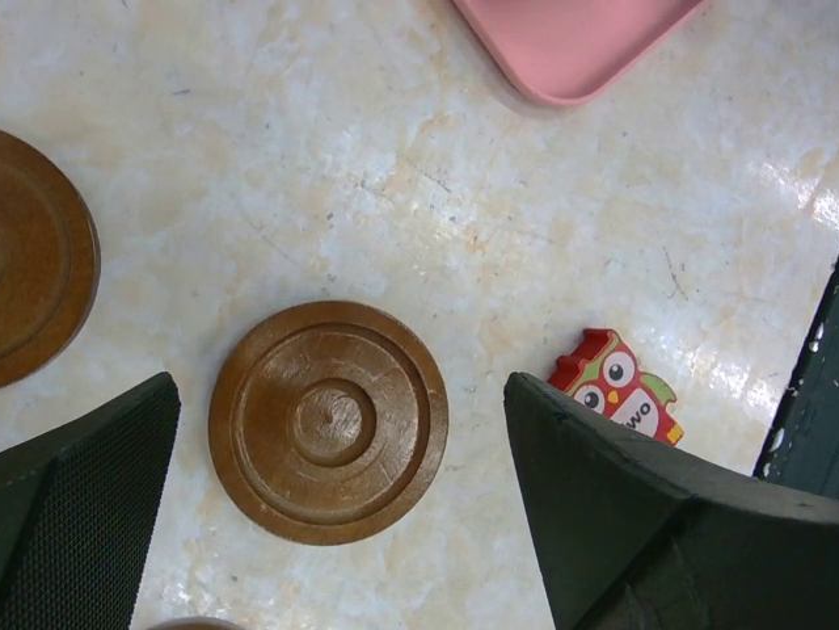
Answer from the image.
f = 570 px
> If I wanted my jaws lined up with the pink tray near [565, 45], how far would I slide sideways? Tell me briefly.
Just about 115 millimetres to the right.
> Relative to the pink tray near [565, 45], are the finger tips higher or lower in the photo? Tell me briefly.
In the photo, the finger tips appear lower than the pink tray near [565, 45].
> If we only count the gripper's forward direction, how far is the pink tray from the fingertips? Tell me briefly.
Around 211 millimetres forward.
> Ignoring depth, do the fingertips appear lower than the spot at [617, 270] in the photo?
Yes.
